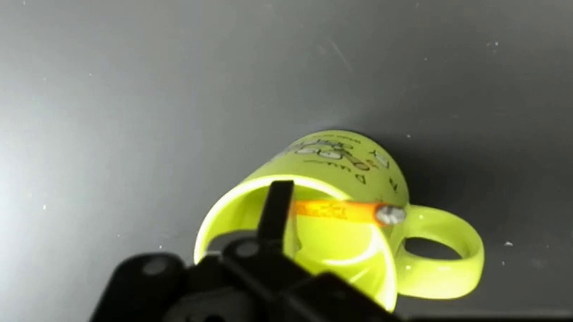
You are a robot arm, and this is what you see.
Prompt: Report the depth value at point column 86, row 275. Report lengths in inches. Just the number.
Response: 14.7

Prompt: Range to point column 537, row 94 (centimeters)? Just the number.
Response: 26.0

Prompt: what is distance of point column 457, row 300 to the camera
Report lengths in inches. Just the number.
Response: 11.9

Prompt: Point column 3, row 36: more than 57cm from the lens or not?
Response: no

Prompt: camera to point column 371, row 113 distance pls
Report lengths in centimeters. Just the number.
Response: 28.8

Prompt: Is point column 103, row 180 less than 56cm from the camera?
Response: yes

